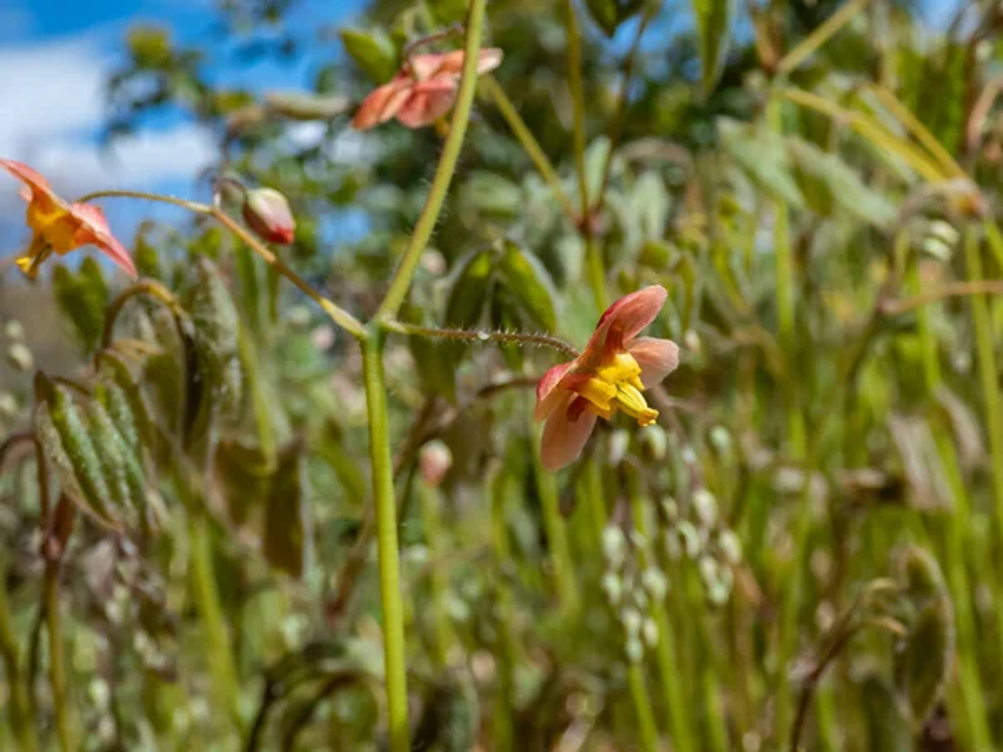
1. What is the true length of the slender flower stalk at <254, 244>, not its size in pixels?
(A) 3.5 centimeters (B) 5.1 centimeters
A
2. What's the real length of the orange flower at <604, 378>, longest dimension?
(A) 2.4 centimeters (B) 1.2 centimeters (C) 8.5 centimeters (D) 4.5 centimeters
A
3. How far away does the yellow flower center at <619, 390> sit from the point where this was shot?
(A) 4.7 centimeters (B) 18.7 centimeters (C) 11.8 centimeters (D) 7.4 centimeters
B
